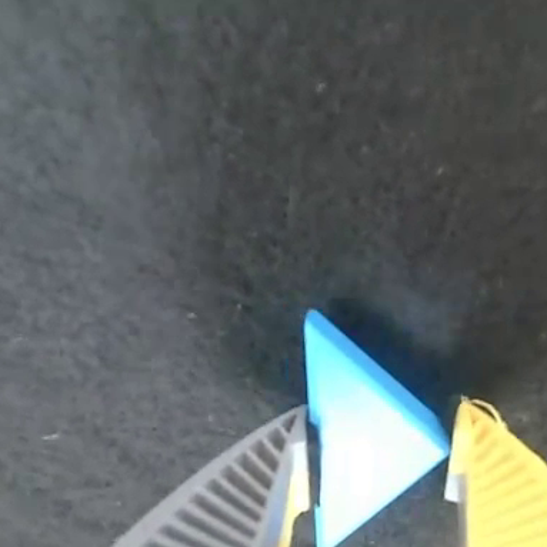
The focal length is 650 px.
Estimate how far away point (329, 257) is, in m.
0.10
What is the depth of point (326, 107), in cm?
9.4
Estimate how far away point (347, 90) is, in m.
0.09
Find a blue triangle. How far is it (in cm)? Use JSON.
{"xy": [356, 437], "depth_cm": 11.3}
